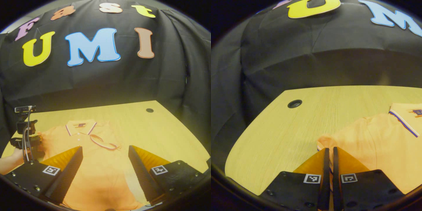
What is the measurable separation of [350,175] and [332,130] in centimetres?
13.3

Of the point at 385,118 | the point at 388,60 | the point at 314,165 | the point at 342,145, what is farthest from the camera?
the point at 388,60

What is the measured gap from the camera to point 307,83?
0.45 metres

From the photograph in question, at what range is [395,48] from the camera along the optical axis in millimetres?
212

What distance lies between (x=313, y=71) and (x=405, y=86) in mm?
457

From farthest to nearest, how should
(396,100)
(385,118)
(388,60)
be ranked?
(388,60), (396,100), (385,118)

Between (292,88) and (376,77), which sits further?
(292,88)

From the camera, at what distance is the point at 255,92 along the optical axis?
0.61 metres

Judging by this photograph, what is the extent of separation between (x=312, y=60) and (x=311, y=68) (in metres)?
0.05

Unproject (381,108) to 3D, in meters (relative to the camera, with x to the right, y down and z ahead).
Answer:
(0.177, 0.008, 0.211)

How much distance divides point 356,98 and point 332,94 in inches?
3.62

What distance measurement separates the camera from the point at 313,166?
87mm

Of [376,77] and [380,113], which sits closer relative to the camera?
[380,113]

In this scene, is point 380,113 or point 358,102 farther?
point 358,102

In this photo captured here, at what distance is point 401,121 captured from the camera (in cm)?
15.0

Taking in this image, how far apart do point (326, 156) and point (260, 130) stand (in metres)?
0.22

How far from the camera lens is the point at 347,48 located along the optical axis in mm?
298

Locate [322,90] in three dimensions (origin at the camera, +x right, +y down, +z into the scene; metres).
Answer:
(0.024, -0.071, 0.381)

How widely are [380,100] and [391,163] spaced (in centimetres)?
21.9

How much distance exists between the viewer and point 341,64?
0.35m

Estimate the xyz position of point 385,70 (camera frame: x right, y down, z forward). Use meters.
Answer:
(0.282, -0.173, 0.293)

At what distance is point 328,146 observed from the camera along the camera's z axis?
0.15 metres

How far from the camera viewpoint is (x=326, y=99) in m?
0.31
